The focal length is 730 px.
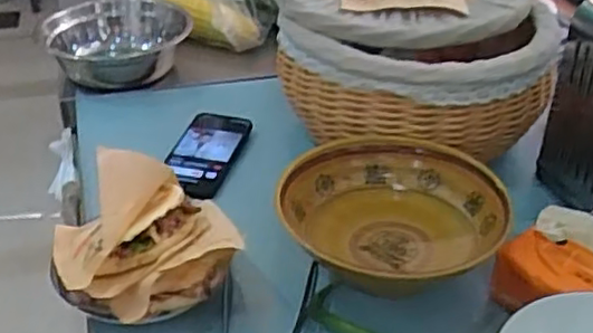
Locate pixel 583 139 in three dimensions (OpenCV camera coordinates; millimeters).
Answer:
(307, -29, 780)

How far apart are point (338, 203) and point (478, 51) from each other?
233 mm

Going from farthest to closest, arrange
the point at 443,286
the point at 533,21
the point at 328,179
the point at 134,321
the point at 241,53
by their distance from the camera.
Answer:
the point at 241,53 → the point at 533,21 → the point at 328,179 → the point at 443,286 → the point at 134,321

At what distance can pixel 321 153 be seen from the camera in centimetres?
74.1

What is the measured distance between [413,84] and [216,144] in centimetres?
26.2

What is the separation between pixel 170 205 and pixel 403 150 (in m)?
0.249

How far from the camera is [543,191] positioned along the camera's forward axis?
2.705 ft

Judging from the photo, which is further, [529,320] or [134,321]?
[134,321]

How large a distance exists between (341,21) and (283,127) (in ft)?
0.639

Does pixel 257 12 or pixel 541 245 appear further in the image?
pixel 257 12

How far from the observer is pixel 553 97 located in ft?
2.632

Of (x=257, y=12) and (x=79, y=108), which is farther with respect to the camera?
(x=257, y=12)

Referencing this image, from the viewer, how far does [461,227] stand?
2.280 feet

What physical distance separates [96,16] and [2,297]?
117.8cm

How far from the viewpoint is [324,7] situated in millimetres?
805

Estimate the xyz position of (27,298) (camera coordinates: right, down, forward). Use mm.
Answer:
(-734, 361, 2008)

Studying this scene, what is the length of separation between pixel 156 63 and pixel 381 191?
1.377 feet

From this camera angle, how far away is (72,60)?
38.17 inches

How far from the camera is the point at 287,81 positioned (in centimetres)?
85.7

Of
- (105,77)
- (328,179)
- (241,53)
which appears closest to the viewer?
(328,179)

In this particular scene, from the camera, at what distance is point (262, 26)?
1.117m

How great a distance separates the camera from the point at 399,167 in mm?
751

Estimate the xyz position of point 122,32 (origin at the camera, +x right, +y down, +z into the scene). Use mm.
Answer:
(-263, -202, 1106)
